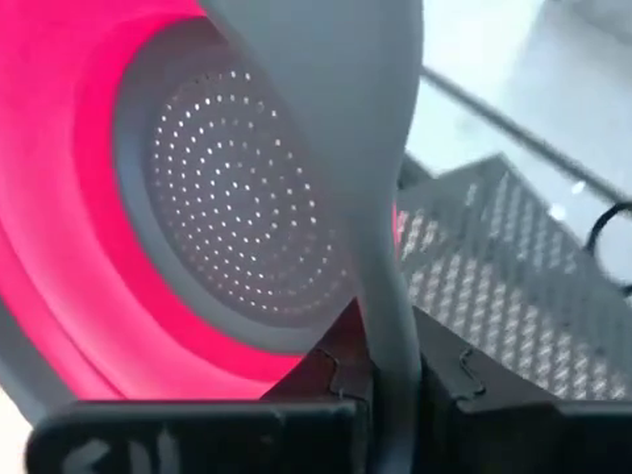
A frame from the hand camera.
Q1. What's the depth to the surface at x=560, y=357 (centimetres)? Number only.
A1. 26.6

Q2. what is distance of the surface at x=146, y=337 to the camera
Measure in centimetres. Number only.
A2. 18.6

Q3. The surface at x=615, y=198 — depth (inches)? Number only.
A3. 61.3

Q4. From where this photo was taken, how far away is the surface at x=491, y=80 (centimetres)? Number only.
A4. 193.4

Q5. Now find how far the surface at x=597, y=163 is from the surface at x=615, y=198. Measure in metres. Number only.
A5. 0.174

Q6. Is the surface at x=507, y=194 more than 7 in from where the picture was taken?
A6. yep

